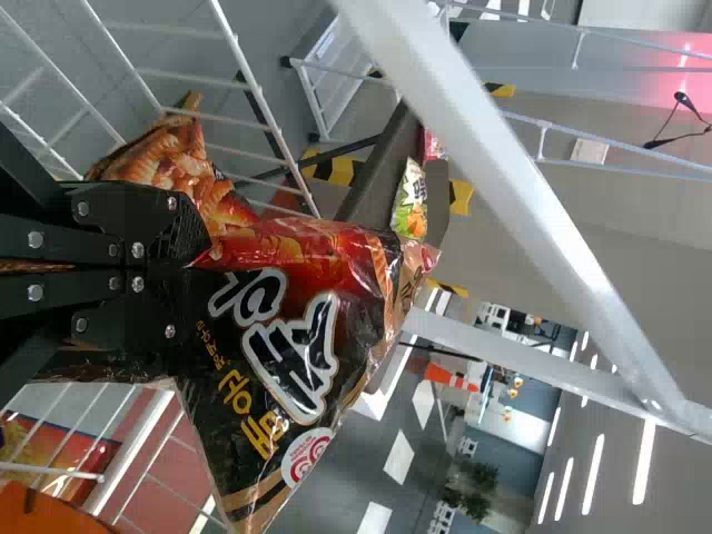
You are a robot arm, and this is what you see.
Prompt: Which is nearer to us in this shot, the point at (343, 94) or the point at (149, 345)?
Response: The point at (149, 345)

Prompt: Judging from the image, how far is the point at (630, 134) from the point at (659, 79)? Roughly is fine.
Response: Approx. 0.3 metres

Prompt: What is the distance between the camera and the point at (493, 48)? Roughly is fine.
Response: Approx. 2.2 metres

Prompt: More than 0.8 metres between the camera and the point at (630, 134)?
Response: Yep

Prompt: Please tell me the depth of the point at (600, 111) as seen from the camera. Roughly is fine.
Response: Approx. 1.7 metres

Prompt: Tell me the distance from the viewpoint to the point at (659, 79). Roughly is fine.
Response: Approx. 1.7 metres

Prompt: Please determine how far apart the point at (343, 94) and the point at (600, 111) are. Roughly is fine.
Response: Approx. 1.1 metres

